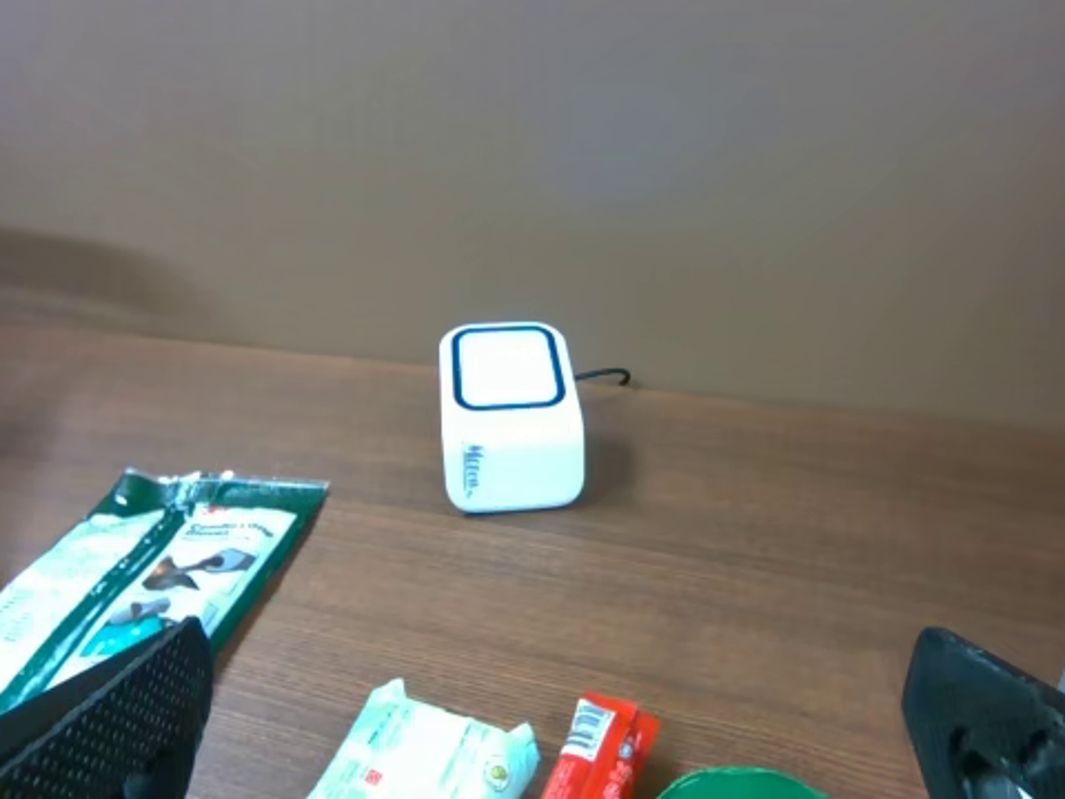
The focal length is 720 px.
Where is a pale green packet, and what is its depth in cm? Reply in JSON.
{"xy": [420, 753], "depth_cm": 26.3}
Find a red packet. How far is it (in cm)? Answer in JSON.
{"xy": [613, 733], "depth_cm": 27.0}
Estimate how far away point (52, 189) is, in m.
0.713
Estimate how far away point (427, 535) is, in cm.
44.1
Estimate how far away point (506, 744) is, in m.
0.269
